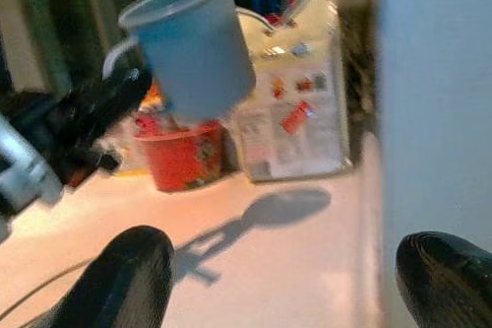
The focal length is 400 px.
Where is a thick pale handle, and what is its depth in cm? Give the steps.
Pixel: (128, 43)
Edges: (102, 71), (133, 36)
Size in pixels = sqrt((133 - 102)^2 + (71 - 36)^2) = 47 px
True size ≈ 3.2 cm
Distance = focal length * true size / size in pixels = 400 * 3.2 / 47 = 27.2 cm
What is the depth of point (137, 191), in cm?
57.1
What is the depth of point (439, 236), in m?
0.09
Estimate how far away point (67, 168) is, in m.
0.24
